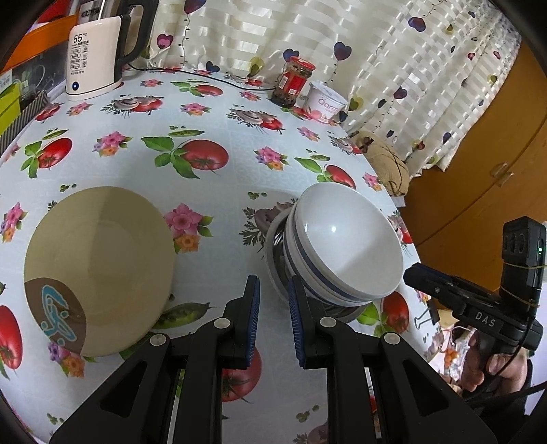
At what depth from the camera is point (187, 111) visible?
1.010 ft

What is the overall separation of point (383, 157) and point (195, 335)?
77.0cm

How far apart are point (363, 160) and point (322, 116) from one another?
16.0 centimetres

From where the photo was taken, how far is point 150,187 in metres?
0.204

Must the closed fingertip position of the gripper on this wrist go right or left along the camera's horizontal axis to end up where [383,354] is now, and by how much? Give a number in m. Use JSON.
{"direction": "right", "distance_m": 0.040}

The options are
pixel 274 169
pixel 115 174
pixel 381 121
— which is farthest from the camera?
pixel 381 121

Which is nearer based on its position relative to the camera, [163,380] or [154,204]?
[163,380]

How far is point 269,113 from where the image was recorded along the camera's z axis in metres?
0.415

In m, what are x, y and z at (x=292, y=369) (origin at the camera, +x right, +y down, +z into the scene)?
(0.019, 0.130, 0.163)

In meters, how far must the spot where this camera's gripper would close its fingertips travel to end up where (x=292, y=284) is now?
0.026

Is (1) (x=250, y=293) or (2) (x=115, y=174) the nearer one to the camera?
(1) (x=250, y=293)

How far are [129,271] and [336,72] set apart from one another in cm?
71.2

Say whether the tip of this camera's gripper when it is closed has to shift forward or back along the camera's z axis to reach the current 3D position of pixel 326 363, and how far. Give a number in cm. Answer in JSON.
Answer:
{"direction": "back", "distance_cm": 6.6}

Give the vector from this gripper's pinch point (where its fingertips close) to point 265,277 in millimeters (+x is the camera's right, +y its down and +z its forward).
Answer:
(-6, 13, 75)

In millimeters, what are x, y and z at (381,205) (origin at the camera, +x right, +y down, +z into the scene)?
(221, -49, 383)

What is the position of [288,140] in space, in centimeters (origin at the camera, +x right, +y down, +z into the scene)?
(3.0, -16.8, 37.1)

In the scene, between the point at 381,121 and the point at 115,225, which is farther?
the point at 381,121

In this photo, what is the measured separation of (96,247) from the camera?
129mm

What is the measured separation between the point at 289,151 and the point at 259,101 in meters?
0.204

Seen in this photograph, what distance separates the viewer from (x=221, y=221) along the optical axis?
219 mm

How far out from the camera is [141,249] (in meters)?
0.144

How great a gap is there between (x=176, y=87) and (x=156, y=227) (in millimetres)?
385

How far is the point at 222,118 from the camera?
0.331 meters

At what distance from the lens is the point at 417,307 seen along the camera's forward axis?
27.3cm

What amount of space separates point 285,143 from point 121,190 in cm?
28.8

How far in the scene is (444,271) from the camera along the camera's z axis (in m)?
0.755

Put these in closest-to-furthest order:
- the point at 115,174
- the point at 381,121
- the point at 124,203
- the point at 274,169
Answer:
the point at 124,203, the point at 115,174, the point at 274,169, the point at 381,121
